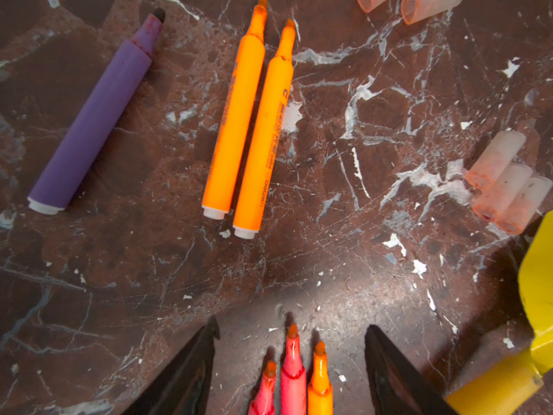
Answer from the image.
Query: If you stood opposite the camera facing the lens, which side is the purple marker pen at <68, 166> on, right or left?
Result: Right
Query: In the camera's image, would moving the orange marker pen at <218, 195> straight to the right head it toward the purple marker pen at <68, 166>?
Result: No
Query: Which direction, right or left, must x grow across the image so that the pale pink pen cap at <515, 218> gets a larger x than the orange marker pen at <218, 195>?
Result: Right
